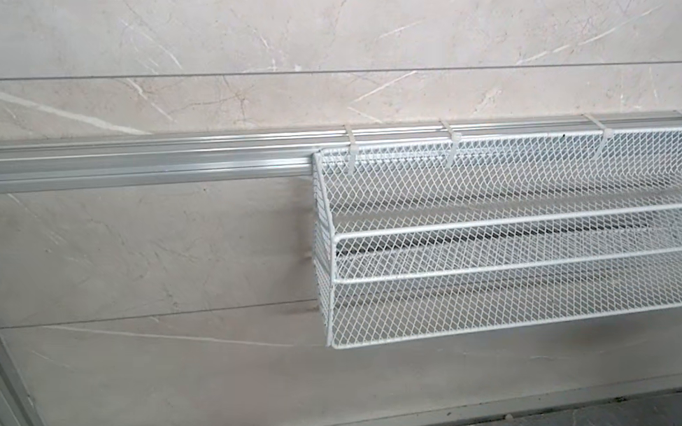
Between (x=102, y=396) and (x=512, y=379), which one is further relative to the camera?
(x=512, y=379)

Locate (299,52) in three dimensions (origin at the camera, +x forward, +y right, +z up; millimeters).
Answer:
(398, -36, 127)

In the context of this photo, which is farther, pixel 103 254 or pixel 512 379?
pixel 512 379

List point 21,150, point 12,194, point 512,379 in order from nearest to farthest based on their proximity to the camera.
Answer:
point 21,150
point 12,194
point 512,379

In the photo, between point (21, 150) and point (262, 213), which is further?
point (262, 213)

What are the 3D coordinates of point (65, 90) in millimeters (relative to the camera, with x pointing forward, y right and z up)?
(379, -225, 93)

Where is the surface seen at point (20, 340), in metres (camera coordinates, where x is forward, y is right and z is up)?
(0.504, -0.351, -0.130)

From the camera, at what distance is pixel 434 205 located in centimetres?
47.7

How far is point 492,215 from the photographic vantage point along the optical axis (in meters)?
0.499

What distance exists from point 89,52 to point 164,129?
3.09 inches

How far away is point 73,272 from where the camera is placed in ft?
1.542

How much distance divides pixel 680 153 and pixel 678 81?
6.7 cm

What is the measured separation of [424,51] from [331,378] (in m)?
0.411

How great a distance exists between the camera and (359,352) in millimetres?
609

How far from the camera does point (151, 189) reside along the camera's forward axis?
1.426 feet

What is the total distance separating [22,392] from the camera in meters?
0.535

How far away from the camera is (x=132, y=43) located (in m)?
0.370

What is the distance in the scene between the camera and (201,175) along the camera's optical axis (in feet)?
1.366

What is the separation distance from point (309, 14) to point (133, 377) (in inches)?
17.51

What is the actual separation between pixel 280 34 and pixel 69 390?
0.469 m

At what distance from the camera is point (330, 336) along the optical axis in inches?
16.34

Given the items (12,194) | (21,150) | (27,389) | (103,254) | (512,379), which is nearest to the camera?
(21,150)

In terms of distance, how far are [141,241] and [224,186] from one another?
0.102 m
